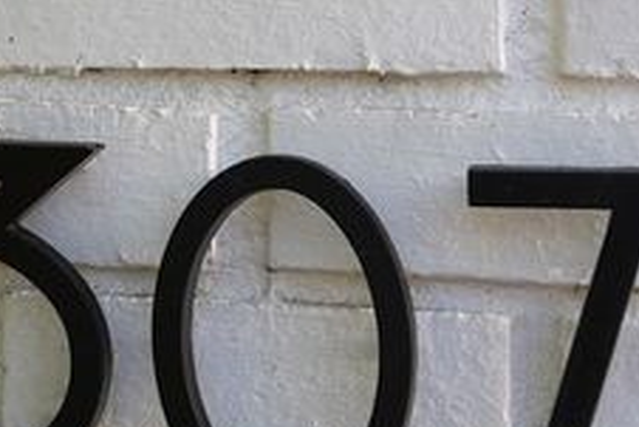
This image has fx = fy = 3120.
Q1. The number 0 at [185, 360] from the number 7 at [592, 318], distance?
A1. Approx. 16.6 cm

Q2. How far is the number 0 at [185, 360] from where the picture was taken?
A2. Approx. 125.0 cm

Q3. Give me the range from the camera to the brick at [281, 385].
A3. Approx. 126.3 cm

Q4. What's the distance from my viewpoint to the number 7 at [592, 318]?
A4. Approx. 119.1 cm

